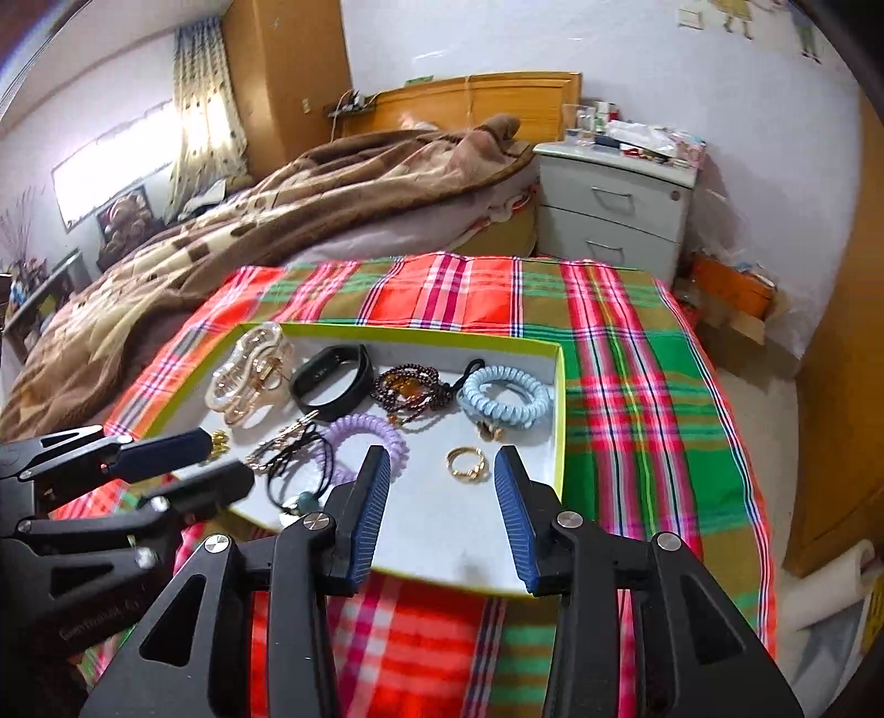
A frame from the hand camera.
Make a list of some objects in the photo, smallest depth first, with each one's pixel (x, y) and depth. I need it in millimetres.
- white shallow box: [436, 527], 161 mm
- gold ring: [473, 475], 180 mm
- light blue coil hair tie: [475, 404], 193 mm
- black cord bracelet: [278, 466], 193 mm
- purple coil hair tie: [350, 425], 208 mm
- black fitness band: [309, 376], 237 mm
- gray drawer cabinet: [600, 205], 678 mm

